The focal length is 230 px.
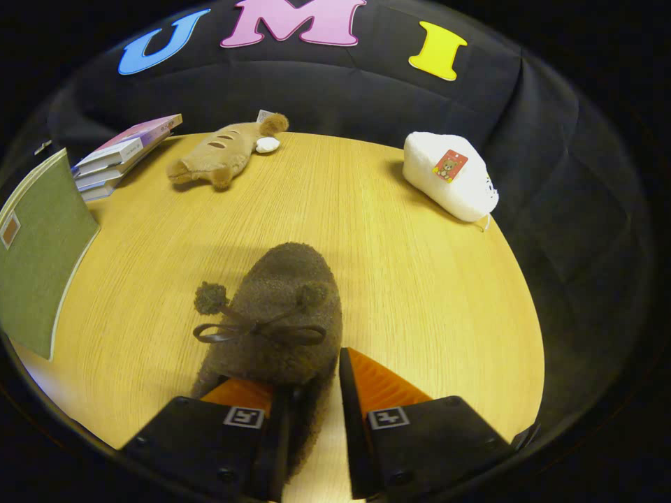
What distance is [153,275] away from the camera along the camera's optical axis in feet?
0.649

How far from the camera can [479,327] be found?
0.717 feet

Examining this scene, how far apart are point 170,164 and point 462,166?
41.5 centimetres

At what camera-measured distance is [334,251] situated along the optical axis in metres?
0.261

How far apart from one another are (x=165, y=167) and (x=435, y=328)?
1.787 ft

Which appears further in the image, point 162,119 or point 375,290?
point 162,119

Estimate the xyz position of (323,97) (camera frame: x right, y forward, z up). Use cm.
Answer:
(-2.5, 47.8, 47.3)

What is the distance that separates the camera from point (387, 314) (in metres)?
0.217

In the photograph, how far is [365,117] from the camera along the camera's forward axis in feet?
1.760

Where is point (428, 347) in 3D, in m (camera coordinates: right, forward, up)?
(0.095, 0.198, -0.109)

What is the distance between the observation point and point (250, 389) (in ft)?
0.278

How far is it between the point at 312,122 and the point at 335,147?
19.2 centimetres

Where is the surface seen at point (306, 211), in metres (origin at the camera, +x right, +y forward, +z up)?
(-0.038, 0.298, 0.061)

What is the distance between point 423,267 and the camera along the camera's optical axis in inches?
10.41

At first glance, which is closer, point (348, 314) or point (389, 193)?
point (348, 314)

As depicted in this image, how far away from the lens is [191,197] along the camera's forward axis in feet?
0.941

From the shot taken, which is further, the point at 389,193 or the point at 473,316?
the point at 389,193

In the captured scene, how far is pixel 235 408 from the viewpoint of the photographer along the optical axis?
61 millimetres

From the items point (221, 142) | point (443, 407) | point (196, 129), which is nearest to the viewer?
point (443, 407)

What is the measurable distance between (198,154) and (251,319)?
0.304m

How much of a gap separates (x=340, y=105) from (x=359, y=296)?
57.8 centimetres

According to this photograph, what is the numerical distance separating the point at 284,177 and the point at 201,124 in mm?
455

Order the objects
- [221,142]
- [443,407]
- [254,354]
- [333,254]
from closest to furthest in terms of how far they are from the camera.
[443,407] < [254,354] < [333,254] < [221,142]
